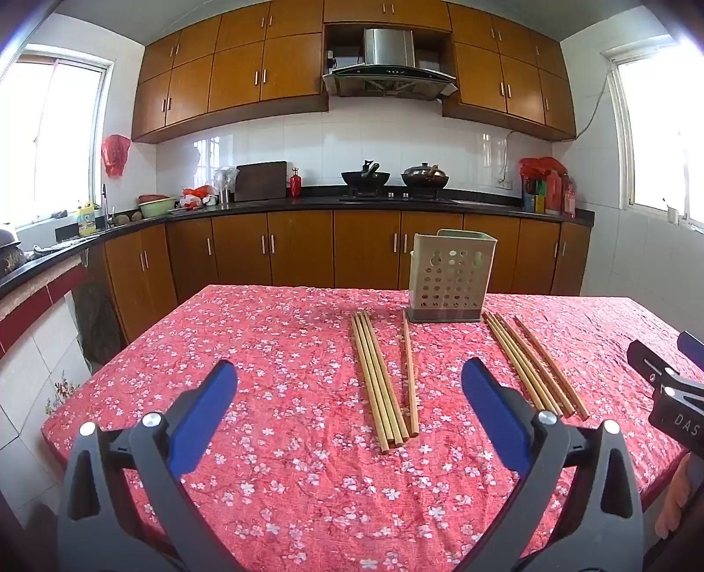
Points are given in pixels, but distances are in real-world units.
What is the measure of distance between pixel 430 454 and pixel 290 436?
128 millimetres

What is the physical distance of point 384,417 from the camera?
240mm

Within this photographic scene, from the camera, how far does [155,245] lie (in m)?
1.416

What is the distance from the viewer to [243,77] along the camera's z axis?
4.397 feet

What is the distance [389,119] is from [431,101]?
39.7cm

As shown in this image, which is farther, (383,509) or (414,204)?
(414,204)

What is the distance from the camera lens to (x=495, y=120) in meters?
1.598

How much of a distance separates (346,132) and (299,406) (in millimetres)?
2046

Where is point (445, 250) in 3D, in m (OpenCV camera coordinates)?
(0.141, -0.056, 0.388)

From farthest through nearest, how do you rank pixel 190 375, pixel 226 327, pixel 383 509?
1. pixel 226 327
2. pixel 190 375
3. pixel 383 509

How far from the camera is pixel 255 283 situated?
5.369 ft

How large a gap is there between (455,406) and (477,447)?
0.195 ft

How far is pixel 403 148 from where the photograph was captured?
1.861 metres

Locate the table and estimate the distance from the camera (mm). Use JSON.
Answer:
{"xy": [132, 387], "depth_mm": 242}

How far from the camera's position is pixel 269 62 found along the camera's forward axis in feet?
4.287

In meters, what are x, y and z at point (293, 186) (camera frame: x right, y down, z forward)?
(-0.429, -0.753, 1.896)

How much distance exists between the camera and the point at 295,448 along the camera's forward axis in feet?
0.678

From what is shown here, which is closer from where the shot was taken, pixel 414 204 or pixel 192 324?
pixel 192 324
